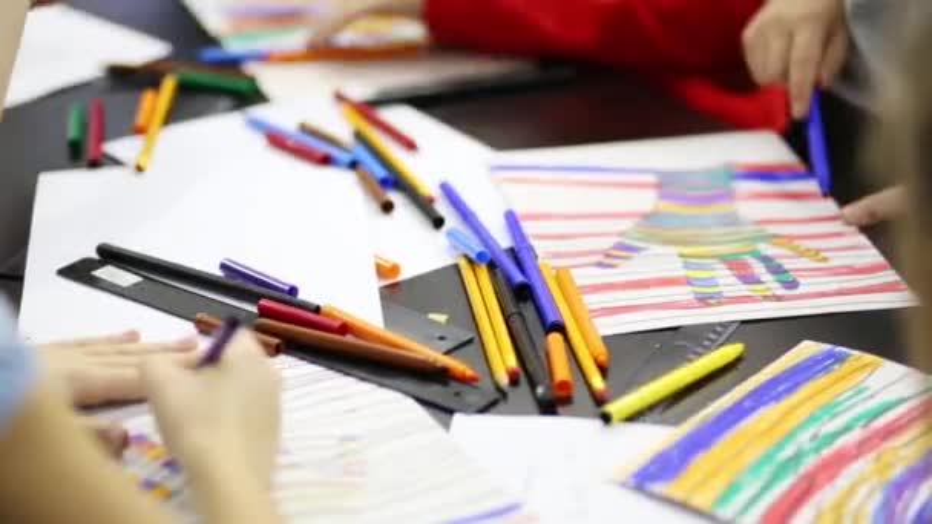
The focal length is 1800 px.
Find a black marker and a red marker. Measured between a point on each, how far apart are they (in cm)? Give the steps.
Black marker: pixel (525, 345), depth ≈ 133.0 cm
Red marker: pixel (301, 317), depth ≈ 134.6 cm
Gap in the image plane ≈ 16.8 cm
Depth gap = 134.6 - 133.0 = 1.6 cm
Total distance = sqrt(gap in the image plane^2 + depth gap^2) = sqrt(16.8^2 + 1.6^2) = 16.9 cm
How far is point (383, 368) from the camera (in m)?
1.31
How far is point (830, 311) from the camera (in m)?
1.40
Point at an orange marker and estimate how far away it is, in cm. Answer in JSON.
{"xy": [400, 343], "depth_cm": 132.7}
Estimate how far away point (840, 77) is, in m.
1.74
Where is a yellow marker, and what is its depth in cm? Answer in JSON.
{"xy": [670, 383], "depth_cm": 129.2}
